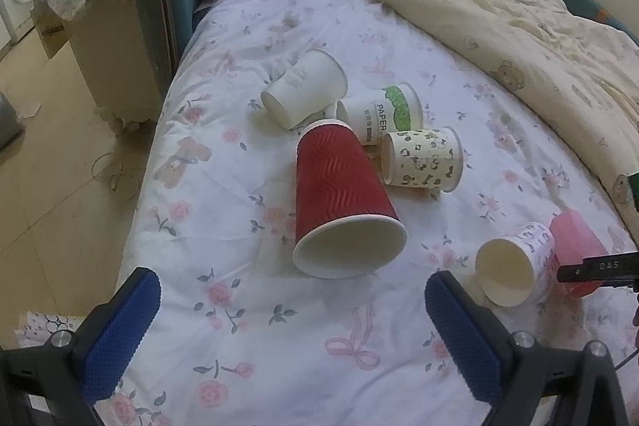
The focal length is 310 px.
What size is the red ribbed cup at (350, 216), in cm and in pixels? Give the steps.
Physical size ≈ 13.0 cm
Opposite edges: (348, 277), (353, 132)
Size in the image = sqrt((353 - 348)^2 + (277 - 132)^2) = 145 px
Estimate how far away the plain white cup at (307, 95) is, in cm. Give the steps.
Physical size ≈ 5.9 cm
Opposite edges: (289, 67), (318, 111)
Size in the image = sqrt((318 - 289)^2 + (111 - 67)^2) = 53 px
Distance from the camera = focal length * physical size / size in the image = 310 * 5.9 / 53 = 34.5 cm
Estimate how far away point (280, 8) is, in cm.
52.6
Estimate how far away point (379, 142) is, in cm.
32.6
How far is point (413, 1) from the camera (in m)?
0.543
